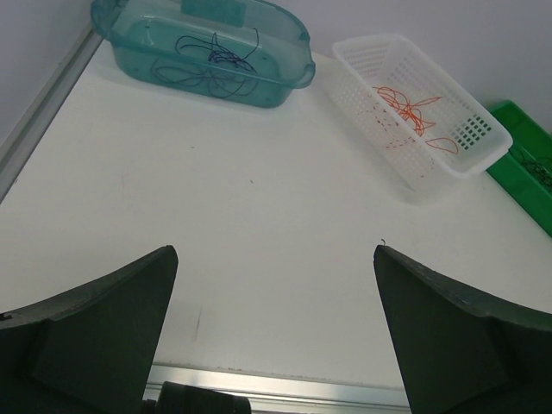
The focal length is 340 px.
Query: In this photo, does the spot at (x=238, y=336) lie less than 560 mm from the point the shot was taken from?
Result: Yes.
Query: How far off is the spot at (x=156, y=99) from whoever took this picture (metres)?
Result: Approximately 0.56 m.
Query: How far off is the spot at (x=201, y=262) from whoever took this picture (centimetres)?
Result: It's roughly 44 cm from the lens.
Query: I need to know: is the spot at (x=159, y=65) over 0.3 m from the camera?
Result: Yes.
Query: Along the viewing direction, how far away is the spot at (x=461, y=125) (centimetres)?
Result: 71 cm or so.
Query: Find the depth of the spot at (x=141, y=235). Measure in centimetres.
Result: Looks like 43 cm.
